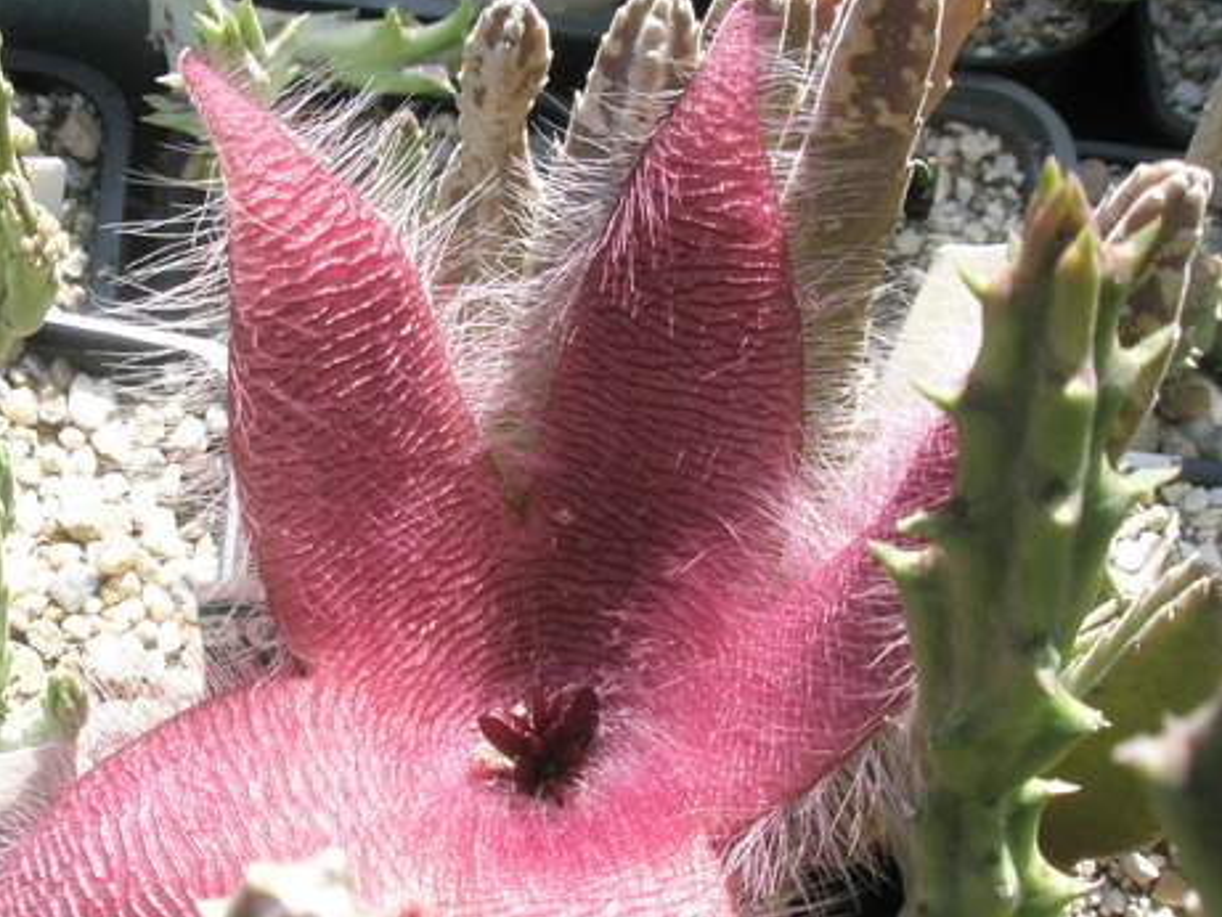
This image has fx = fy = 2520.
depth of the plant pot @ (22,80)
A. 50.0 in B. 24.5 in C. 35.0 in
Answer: B
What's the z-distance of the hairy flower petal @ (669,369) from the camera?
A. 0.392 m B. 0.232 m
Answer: A
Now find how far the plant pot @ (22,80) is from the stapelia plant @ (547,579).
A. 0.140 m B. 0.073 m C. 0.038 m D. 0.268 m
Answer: D
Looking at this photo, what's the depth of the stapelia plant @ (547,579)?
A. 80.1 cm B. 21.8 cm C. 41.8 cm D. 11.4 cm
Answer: C
